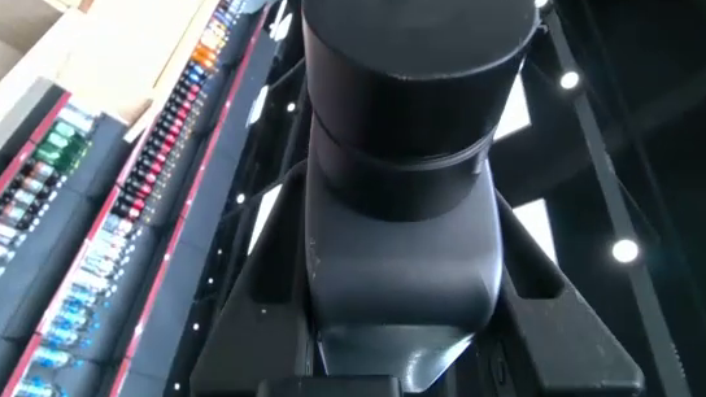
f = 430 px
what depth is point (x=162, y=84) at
Close to 33.3 in.
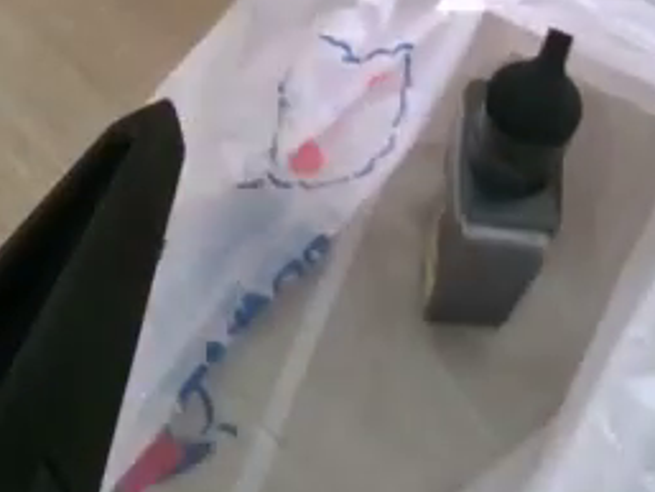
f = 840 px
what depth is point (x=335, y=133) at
Close to 13.4 in.
